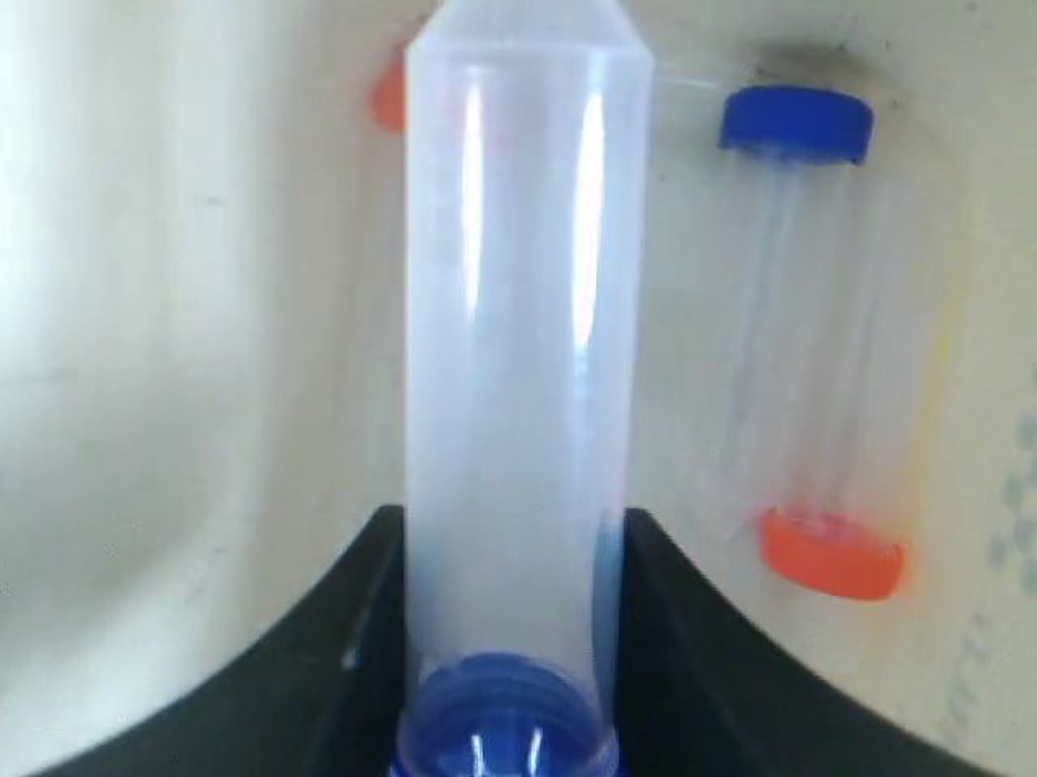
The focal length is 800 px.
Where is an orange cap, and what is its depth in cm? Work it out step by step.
Location: (827, 554)
Endpoints: (821, 592), (840, 516)
Span in pixels = √((840 − 821)² + (592 − 516)²) = 78 px
True span ≈ 2.1 cm
Depth = focal length × true span / span in pixels = 800 × 2.1 / 78 = 21.5 cm
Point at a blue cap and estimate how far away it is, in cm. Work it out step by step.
Location: (786, 122)
Endpoints: (725, 112), (871, 133)
Span in pixels = √((871 − 725)² + (133 − 112)²) = 148 px
True span ≈ 3.5 cm
Depth = focal length × true span / span in pixels = 800 × 3.5 / 148 = 18.9 cm
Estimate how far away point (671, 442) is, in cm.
23.3
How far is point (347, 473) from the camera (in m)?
0.25
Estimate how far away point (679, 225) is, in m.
0.22
